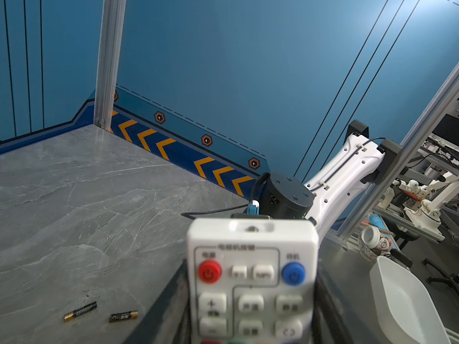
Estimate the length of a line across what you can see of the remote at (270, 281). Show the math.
True size ≈ 4.3 cm
Edge pixels: (189, 281), (314, 281)
Size in the image = 314 − 189 = 125 px
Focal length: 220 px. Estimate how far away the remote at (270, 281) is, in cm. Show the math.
Distance from the camera = focal length × true size ÷ size in the image = 220 × 4.3 ÷ 125 = 7.6 cm
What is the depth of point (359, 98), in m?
0.663
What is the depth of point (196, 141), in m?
0.822
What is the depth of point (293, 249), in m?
0.071
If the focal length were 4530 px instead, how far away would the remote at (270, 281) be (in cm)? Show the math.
Distance from the camera = focal length × true size ÷ size in the image = 4530 × 4.3 ÷ 125 = 155.8 cm
